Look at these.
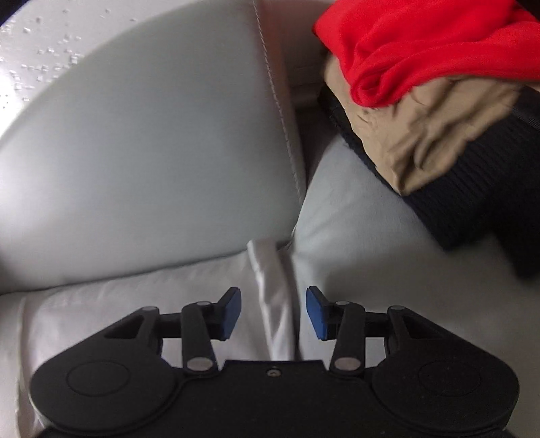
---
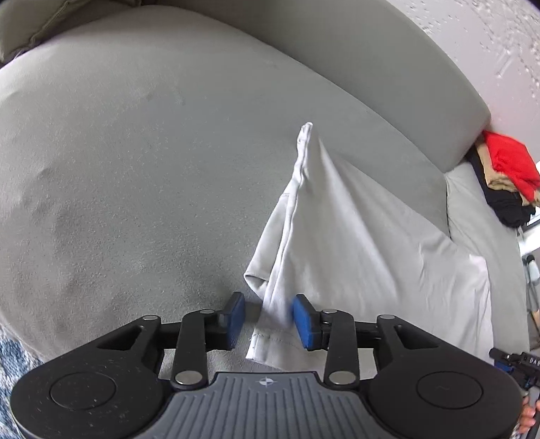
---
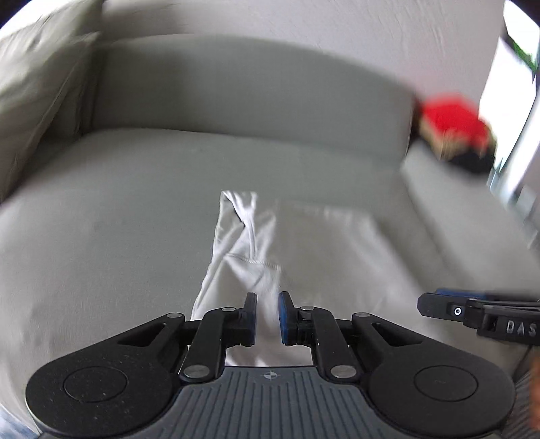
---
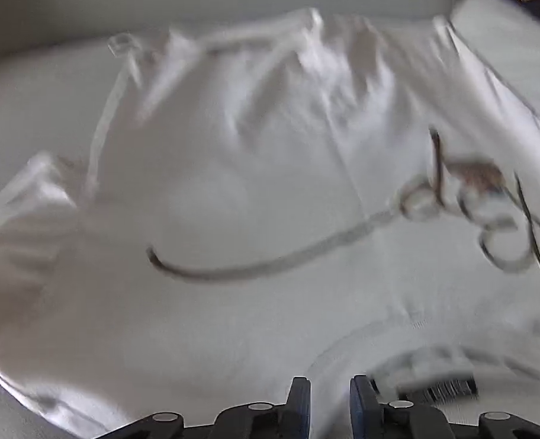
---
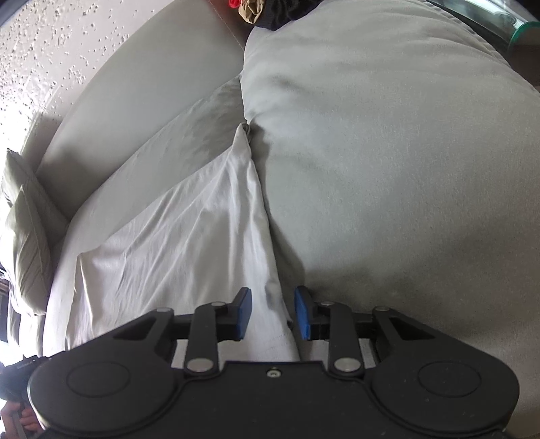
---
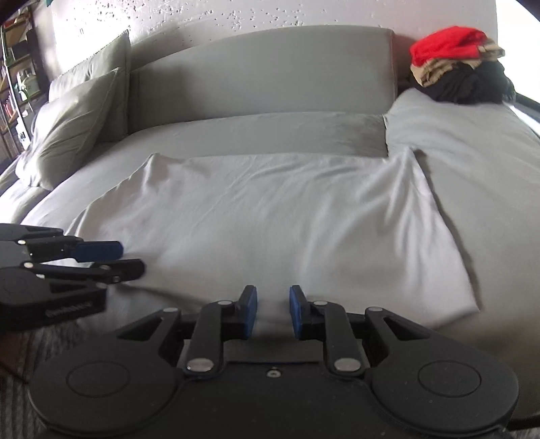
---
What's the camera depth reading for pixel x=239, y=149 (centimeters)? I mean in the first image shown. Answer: Roughly 19.2cm
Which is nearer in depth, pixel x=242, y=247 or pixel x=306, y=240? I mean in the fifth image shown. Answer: Pixel x=306, y=240
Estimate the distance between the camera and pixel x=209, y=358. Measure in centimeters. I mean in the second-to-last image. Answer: Roughly 5.9cm
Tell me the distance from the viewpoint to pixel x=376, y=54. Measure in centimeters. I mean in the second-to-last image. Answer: Roughly 14.0cm
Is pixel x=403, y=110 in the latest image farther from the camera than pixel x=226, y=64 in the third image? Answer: No
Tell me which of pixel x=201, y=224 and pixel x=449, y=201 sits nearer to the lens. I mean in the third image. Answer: Pixel x=201, y=224
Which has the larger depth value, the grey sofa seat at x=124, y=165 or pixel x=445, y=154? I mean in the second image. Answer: Pixel x=445, y=154
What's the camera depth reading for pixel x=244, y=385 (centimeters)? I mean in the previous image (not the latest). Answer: Roughly 5.0cm
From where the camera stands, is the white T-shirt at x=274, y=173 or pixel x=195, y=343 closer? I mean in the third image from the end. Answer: Pixel x=195, y=343
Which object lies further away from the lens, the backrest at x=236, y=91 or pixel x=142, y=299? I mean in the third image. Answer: The backrest at x=236, y=91
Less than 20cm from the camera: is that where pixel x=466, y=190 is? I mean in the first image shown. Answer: Yes
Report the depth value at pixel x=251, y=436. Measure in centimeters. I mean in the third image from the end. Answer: Roughly 8.5cm
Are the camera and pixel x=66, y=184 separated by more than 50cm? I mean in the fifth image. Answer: Yes
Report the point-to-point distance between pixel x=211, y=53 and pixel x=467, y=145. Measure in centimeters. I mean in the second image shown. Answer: Roughly 62.7cm
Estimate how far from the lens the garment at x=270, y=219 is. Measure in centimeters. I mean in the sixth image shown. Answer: Roughly 26.4cm
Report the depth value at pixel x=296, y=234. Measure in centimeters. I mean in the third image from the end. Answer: Roughly 26.1cm
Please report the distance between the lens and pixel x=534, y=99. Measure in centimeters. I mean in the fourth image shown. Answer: Roughly 38.4cm
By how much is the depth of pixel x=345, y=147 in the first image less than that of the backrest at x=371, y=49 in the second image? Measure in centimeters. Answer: 25.3cm
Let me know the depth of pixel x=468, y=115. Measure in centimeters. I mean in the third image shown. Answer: Roughly 47.5cm
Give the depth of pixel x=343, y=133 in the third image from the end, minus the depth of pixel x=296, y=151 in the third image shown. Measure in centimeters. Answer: -15.9cm
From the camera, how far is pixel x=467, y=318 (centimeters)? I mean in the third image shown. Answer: Roughly 12.5cm
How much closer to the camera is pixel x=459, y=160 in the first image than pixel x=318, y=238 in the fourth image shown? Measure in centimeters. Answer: 16.1cm
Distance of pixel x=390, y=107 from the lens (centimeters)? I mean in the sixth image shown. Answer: Roughly 50.4cm
